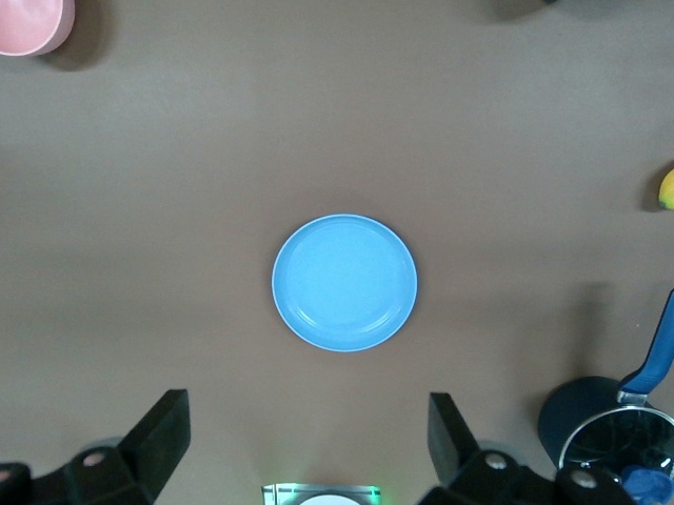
Operator: To pick up the blue plate, how wide is it across in m? No need to be exact.
Robot: 0.20 metres wide.
Operator: From where this photo was taken, how far away is the blue plate in m? No need to be exact.
Robot: 0.58 metres.
